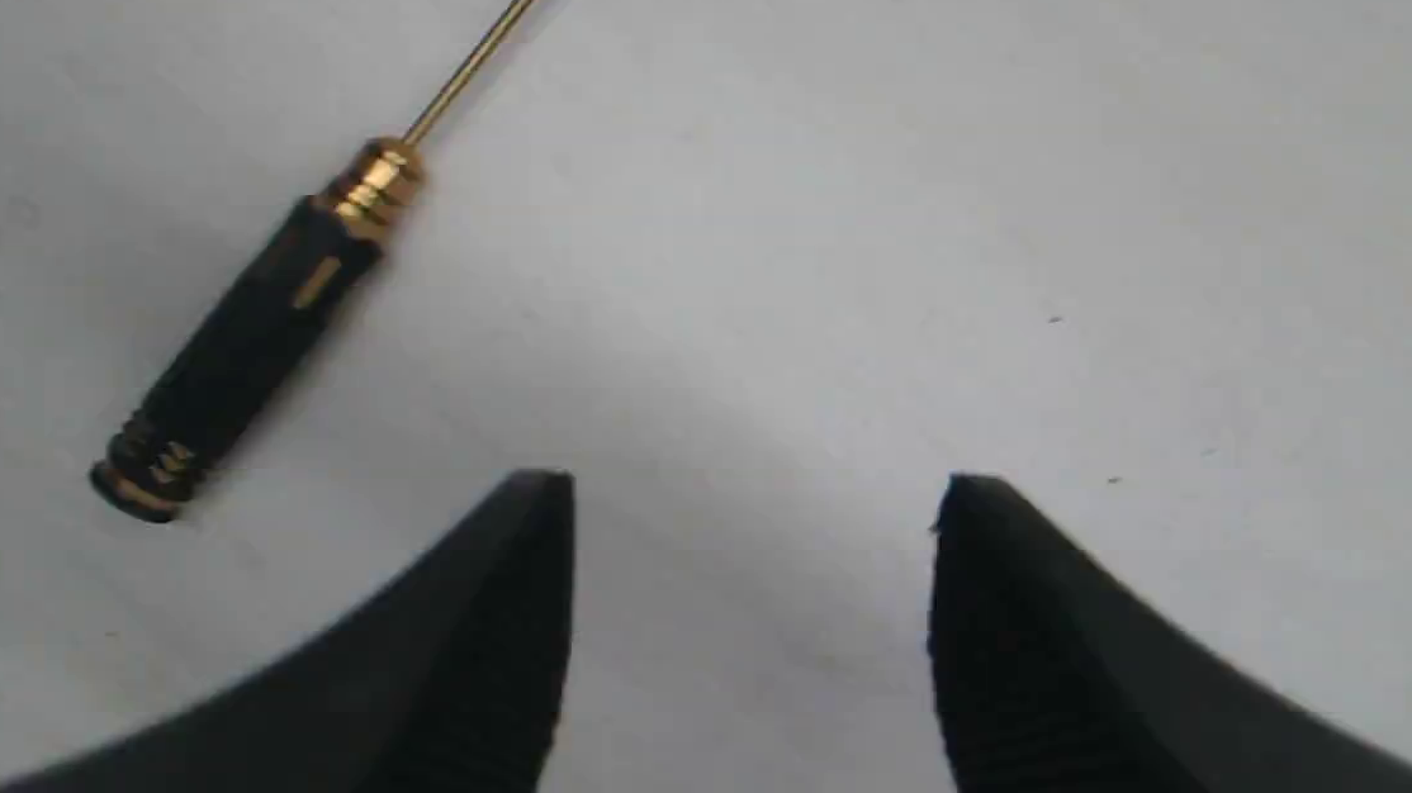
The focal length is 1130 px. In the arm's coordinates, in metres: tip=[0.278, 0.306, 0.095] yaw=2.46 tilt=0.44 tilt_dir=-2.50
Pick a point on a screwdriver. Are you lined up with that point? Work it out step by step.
Screwdriver: pixel (257, 335)
Spot straight below the gripper: (681, 457)
Gap right in the picture ≈ -0.084 m
Gap up in the picture ≈ 0.024 m
Picture right, in the arm's axes = (cos(yaw), sin(yaw)) = (cos(2.46), sin(2.46)) = (-0.777, 0.630)
Picture up, in the arm's axes = (-sin(yaw), cos(yaw)) = (-0.630, -0.777)
Move = gap right × picture right + gap up × picture up = -0.084 × (-0.777, 0.630) + 0.024 × (-0.630, -0.777) = (0.050, -0.072) m
Goal = tip + move = (0.278, 0.306) + (0.050, -0.072) = (0.328, 0.234) m
Distance to move = √(0.050² + (-0.072)²) = 0.088 m
Lined up (within 0.02 m)? 0.088 ≥ 0.02, so no
